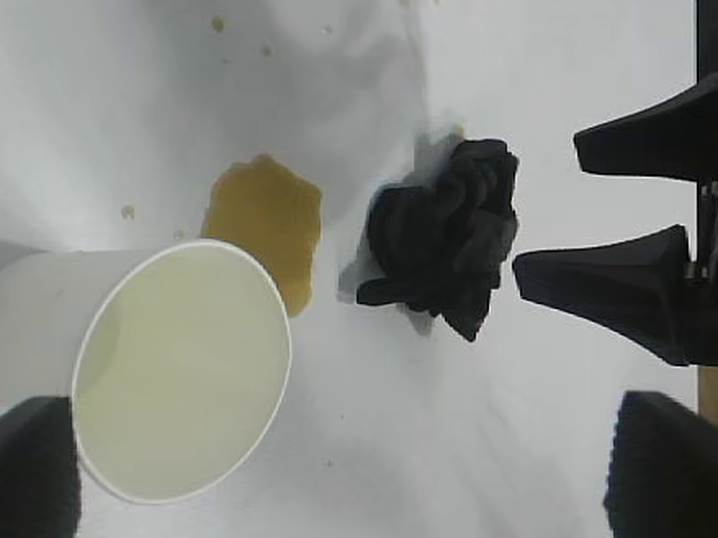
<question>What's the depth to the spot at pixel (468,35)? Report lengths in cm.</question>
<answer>44.2 cm</answer>
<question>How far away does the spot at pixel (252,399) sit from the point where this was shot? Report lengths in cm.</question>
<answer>24.8 cm</answer>
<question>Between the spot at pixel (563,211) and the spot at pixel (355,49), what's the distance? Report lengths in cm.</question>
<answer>22.0 cm</answer>
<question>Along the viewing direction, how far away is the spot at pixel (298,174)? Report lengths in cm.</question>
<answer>35.4 cm</answer>
